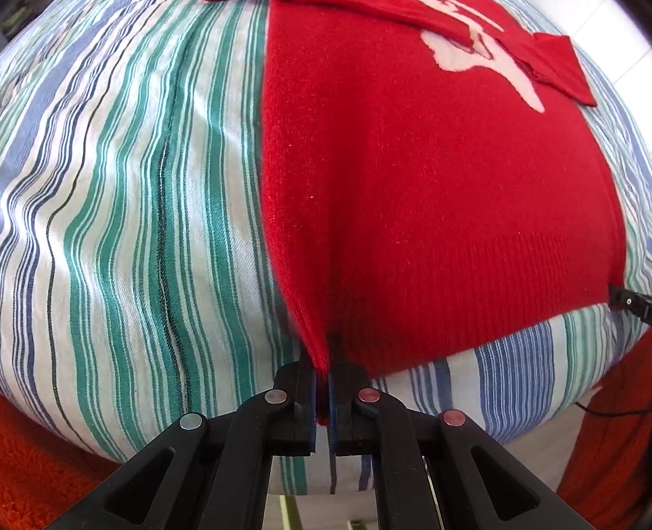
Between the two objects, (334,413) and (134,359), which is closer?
(334,413)

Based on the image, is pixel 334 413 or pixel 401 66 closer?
pixel 334 413

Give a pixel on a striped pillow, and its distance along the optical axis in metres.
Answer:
(122,200), 0.110 metres

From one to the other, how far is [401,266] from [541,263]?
90mm

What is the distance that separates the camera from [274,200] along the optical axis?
0.328 ft

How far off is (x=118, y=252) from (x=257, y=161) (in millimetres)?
83

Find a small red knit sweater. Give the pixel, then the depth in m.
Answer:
(432, 192), 0.116 m

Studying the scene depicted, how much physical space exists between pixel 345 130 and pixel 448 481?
136 millimetres

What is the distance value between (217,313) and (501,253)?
0.444ft

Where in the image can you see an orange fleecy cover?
(20, 457)

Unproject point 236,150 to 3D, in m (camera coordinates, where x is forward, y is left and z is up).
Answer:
(0.122, 0.044, 0.058)

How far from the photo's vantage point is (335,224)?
0.106 meters

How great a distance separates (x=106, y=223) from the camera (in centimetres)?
10.6

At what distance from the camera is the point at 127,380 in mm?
93

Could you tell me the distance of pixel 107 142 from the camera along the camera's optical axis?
116 mm

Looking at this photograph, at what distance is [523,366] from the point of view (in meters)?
0.106

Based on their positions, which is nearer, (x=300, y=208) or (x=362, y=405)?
(x=362, y=405)

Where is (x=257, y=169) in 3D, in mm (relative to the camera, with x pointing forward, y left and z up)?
(122, 33, 46)

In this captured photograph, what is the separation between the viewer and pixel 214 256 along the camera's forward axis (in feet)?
0.363

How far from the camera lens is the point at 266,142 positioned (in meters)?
0.107
